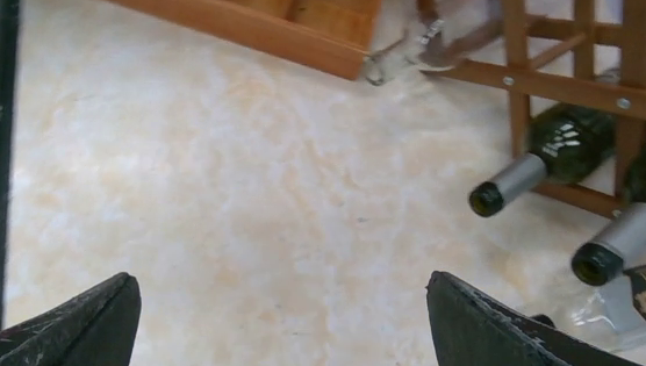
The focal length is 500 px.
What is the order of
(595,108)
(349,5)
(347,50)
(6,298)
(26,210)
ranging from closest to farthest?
(6,298) < (26,210) < (595,108) < (347,50) < (349,5)

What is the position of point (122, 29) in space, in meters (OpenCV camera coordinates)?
(-0.202, -0.153, 0.503)

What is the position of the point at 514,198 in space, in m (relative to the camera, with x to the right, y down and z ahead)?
(0.160, 0.013, 0.429)

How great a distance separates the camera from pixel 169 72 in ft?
1.626

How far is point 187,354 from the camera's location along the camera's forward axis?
397mm

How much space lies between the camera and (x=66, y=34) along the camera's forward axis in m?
0.486

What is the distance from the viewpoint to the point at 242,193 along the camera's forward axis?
1.521 ft

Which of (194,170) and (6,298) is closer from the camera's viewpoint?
(6,298)

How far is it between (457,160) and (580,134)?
0.121 meters

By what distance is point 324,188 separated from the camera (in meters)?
0.486

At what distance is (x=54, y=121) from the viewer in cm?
44.8

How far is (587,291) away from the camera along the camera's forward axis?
452 mm

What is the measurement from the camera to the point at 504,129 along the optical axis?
568 millimetres

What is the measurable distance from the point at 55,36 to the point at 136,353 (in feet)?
1.032

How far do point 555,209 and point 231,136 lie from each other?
347 mm

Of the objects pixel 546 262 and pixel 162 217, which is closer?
pixel 162 217

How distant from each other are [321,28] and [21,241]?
14.10 inches

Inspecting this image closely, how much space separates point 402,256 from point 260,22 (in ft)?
0.861

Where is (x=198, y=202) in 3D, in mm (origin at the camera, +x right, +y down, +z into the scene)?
(-114, 18, 450)

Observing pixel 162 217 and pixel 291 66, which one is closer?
pixel 162 217

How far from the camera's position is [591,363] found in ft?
0.275

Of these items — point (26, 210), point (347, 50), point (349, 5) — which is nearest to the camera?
point (26, 210)

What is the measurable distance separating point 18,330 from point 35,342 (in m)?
0.011
